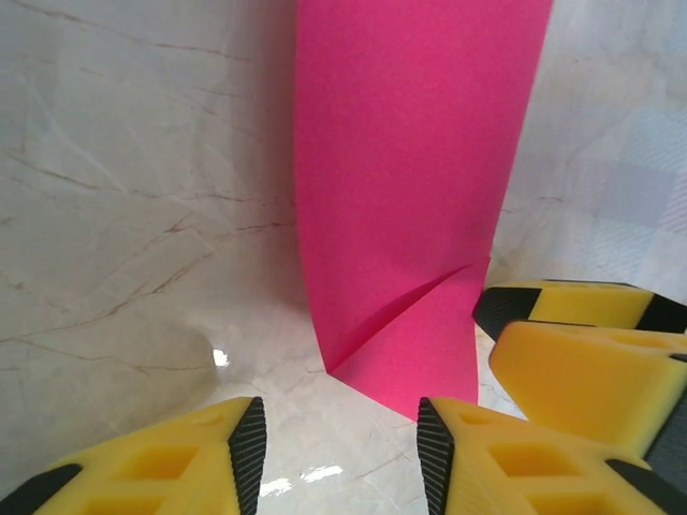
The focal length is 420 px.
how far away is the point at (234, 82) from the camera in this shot Around 7.8 cm.
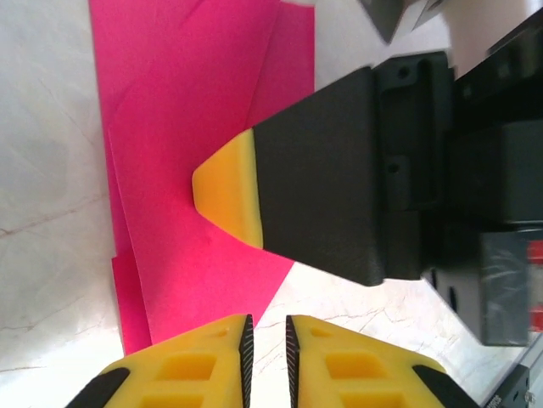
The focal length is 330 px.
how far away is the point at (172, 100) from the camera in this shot Around 11.9 cm.
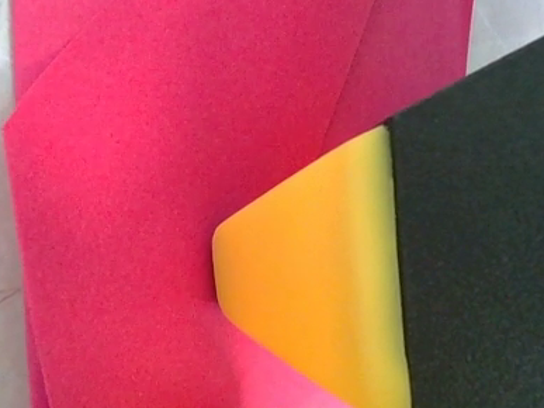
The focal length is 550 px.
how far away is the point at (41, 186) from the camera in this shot Around 7.6 cm.
